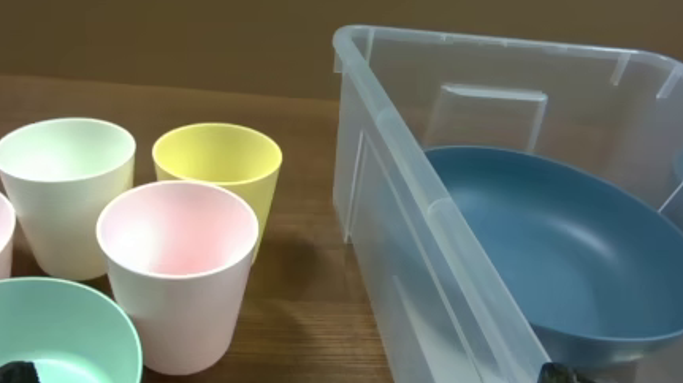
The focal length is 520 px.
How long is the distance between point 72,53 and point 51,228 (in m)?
0.34

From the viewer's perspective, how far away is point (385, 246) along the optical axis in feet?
0.94

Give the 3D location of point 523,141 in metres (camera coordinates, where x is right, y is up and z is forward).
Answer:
(0.149, 0.041, 0.443)

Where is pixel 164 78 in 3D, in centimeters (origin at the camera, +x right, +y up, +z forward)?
(-20.2, 12.9, 57.1)

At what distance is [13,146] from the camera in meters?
0.28

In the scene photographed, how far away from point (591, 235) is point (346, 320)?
0.625 feet

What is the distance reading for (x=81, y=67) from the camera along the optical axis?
0.55 m

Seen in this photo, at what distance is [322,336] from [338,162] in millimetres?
143

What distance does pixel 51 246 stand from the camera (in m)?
0.28

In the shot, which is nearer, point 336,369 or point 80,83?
point 336,369

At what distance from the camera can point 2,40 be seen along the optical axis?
52.3 cm

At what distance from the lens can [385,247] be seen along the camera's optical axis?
0.29m

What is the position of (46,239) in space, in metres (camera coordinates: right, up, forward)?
(-0.171, -0.028, 0.282)

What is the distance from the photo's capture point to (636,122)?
447 millimetres

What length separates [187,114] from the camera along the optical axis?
52.6 cm

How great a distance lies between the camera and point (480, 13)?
1.912 ft

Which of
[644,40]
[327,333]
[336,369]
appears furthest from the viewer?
[644,40]

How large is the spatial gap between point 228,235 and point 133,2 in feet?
1.22

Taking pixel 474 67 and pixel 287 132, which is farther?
pixel 287 132

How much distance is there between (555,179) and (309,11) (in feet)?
1.01

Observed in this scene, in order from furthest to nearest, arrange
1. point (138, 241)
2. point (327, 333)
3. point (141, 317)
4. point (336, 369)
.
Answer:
point (327, 333)
point (336, 369)
point (138, 241)
point (141, 317)

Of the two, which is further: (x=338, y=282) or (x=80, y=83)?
(x=80, y=83)

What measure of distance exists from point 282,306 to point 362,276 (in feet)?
0.21
